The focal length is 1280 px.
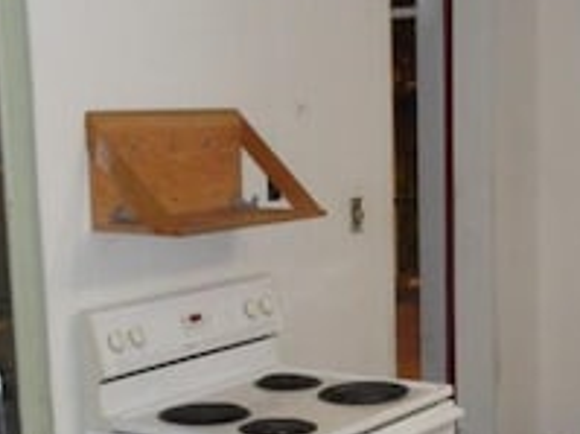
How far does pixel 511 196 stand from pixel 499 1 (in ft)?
2.37

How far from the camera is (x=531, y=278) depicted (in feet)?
16.6

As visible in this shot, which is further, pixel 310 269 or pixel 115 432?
pixel 310 269

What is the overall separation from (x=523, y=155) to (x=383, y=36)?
108 centimetres

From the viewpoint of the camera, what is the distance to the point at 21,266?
112 inches

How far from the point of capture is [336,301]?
3.95 metres

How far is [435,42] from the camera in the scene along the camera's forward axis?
15.9ft

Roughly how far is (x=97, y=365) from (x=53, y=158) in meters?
0.48

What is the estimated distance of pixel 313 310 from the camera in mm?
3841

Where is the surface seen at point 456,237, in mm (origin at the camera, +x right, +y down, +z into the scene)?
(624, 79, 4825)

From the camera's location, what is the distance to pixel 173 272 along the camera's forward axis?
129 inches

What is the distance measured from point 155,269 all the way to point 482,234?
187 centimetres

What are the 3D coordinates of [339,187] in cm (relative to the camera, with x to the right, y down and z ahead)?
(15, -9, 396)

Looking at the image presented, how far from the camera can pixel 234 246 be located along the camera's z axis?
3504mm

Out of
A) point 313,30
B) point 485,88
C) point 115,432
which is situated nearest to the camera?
point 115,432

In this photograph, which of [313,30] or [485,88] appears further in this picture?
[485,88]

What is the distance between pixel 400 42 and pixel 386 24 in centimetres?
316

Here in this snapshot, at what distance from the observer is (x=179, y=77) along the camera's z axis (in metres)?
3.29

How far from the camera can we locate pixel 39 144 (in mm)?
2872

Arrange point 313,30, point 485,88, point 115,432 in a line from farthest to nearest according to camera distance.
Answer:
point 485,88 → point 313,30 → point 115,432

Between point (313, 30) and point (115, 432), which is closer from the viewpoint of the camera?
point (115, 432)

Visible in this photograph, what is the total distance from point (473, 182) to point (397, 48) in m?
2.61

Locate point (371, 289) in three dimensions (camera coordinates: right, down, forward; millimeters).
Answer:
(263, 236, 4123)
